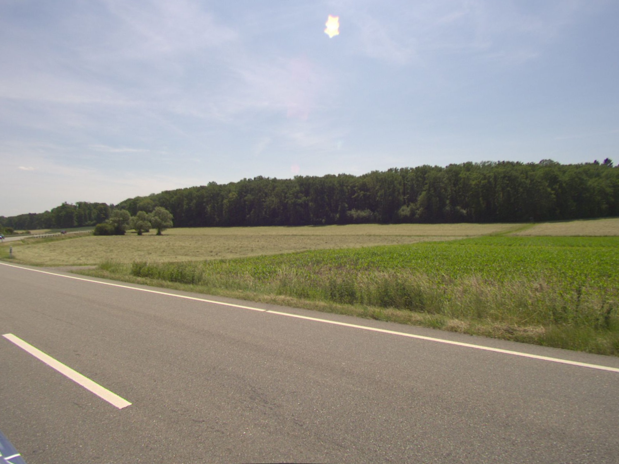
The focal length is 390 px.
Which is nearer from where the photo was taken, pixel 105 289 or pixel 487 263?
pixel 105 289

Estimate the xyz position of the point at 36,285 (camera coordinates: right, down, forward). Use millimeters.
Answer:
(-9073, 1722, 12323)

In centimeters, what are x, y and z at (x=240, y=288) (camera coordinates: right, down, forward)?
(-221, 174, 1214)

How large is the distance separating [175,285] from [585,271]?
18528 millimetres

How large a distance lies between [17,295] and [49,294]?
2.37 feet

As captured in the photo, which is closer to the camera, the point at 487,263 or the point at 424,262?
the point at 487,263

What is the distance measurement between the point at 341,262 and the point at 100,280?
15.0 m

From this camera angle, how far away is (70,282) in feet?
43.1

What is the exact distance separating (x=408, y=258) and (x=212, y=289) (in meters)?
18.9

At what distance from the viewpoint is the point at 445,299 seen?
28.5 ft

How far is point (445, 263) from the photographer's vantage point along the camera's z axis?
24221 millimetres

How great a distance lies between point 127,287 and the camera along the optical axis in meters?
11.3

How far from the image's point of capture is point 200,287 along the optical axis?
10751 mm

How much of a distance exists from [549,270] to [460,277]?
24.1ft

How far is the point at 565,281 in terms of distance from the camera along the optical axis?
16.5 meters

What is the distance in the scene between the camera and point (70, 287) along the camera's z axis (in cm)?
1142

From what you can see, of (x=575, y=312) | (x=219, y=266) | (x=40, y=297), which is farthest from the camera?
(x=219, y=266)

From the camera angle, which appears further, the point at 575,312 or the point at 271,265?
the point at 271,265

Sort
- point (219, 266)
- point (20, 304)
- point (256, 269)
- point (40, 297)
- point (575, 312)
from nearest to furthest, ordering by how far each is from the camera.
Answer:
point (575, 312)
point (20, 304)
point (40, 297)
point (256, 269)
point (219, 266)

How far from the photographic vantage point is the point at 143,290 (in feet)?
35.4

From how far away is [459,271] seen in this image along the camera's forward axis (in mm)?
19703

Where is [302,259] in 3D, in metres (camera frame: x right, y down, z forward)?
(-0.53, 1.91, 27.74)

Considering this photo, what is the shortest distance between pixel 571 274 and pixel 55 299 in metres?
20.2
